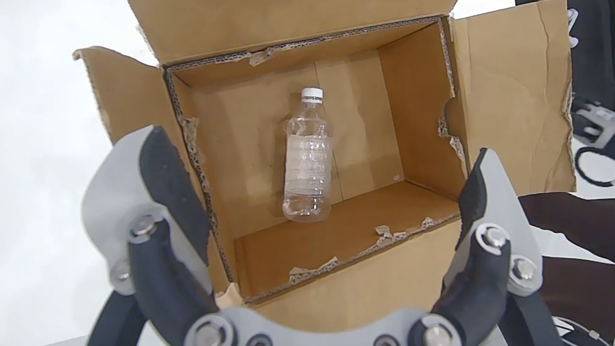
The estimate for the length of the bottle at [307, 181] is eighteen centimetres.
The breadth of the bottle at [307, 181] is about six centimetres.
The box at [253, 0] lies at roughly twenty-three centimetres from the camera.
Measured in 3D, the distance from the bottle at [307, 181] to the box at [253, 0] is twenty-three centimetres.
